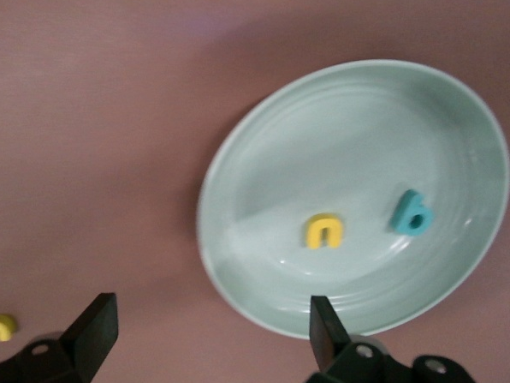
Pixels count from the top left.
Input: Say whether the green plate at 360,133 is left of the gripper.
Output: no
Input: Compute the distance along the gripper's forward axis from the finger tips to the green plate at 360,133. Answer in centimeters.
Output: 6
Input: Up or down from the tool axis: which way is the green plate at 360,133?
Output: up
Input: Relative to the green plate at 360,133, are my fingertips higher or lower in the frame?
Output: lower
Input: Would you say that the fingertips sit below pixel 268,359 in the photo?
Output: no
